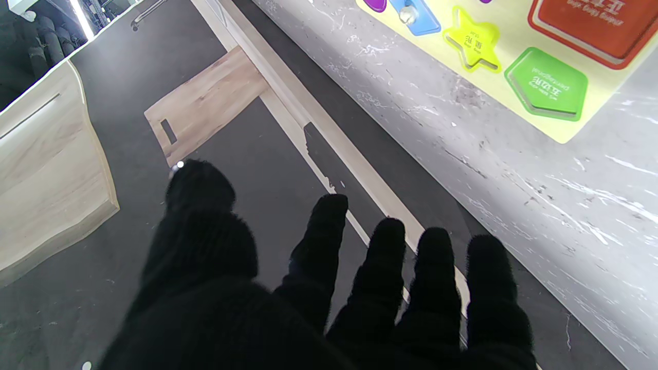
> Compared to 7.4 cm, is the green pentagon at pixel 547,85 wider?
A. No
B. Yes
A.
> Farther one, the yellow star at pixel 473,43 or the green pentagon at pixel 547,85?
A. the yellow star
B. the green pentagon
A.
